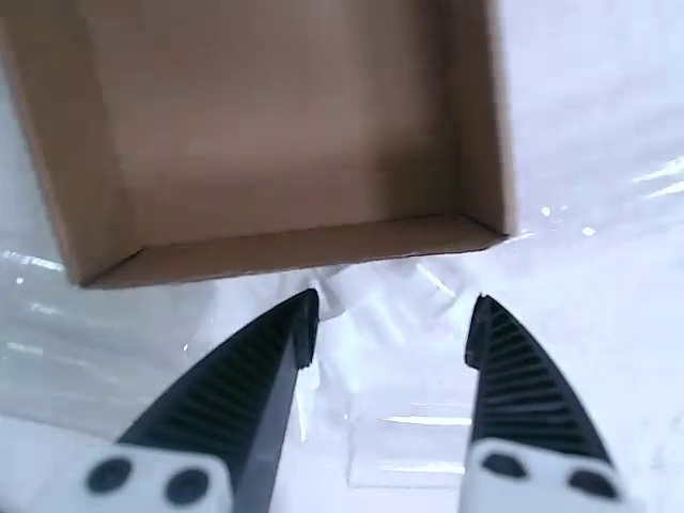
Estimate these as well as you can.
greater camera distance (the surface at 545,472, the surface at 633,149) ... The surface at 633,149.
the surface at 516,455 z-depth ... 7.9 cm.
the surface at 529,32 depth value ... 20.5 cm.
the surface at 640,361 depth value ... 24.2 cm.
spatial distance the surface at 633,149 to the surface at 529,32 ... 7.0 cm.
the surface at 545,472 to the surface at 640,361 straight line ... 20.4 cm.
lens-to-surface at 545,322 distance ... 23.6 cm.
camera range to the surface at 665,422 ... 25.1 cm.
